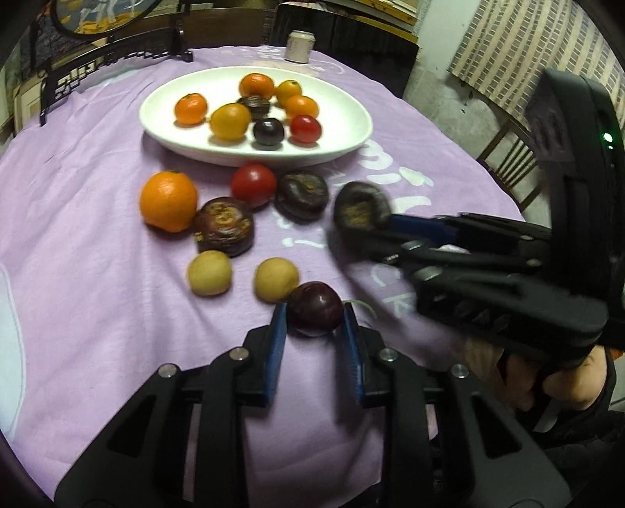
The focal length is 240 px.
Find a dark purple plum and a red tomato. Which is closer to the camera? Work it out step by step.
Dark purple plum: pixel (316, 307), depth: about 10.7 cm
Red tomato: pixel (253, 184), depth: about 15.1 cm
Comparison: 10.7 < 15.1
Closer: dark purple plum
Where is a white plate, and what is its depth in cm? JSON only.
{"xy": [351, 129], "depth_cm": 24.3}
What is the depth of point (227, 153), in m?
0.14
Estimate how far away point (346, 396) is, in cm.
10.7
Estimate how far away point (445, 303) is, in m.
0.07
